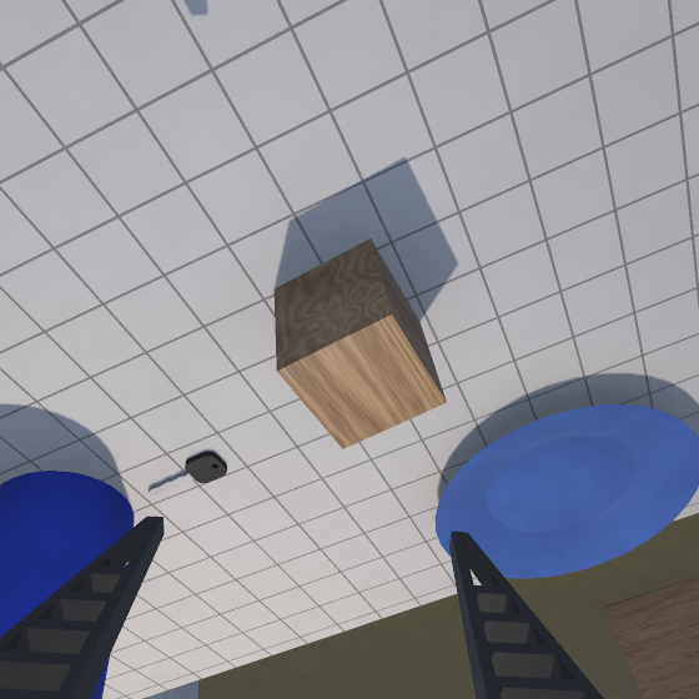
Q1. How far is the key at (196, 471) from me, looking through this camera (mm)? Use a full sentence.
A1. The key at (196, 471) appears at a camera distance of 346 mm.

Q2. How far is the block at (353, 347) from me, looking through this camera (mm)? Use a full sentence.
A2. The block at (353, 347) appears at a camera distance of 236 mm.

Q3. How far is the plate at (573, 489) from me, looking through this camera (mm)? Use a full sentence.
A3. The plate at (573, 489) appears at a camera distance of 394 mm.

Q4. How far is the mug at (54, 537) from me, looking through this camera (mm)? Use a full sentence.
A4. The mug at (54, 537) appears at a camera distance of 310 mm.

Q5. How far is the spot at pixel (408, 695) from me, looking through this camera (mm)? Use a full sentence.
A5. The spot at pixel (408, 695) appears at a camera distance of 2318 mm.

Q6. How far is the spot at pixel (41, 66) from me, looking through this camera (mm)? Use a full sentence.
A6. The spot at pixel (41, 66) appears at a camera distance of 217 mm.

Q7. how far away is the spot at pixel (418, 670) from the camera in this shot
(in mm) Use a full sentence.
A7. The spot at pixel (418, 670) has a depth from the camera of 2200 mm.

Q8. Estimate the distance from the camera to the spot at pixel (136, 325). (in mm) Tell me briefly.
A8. The spot at pixel (136, 325) sits 287 mm from the camera.

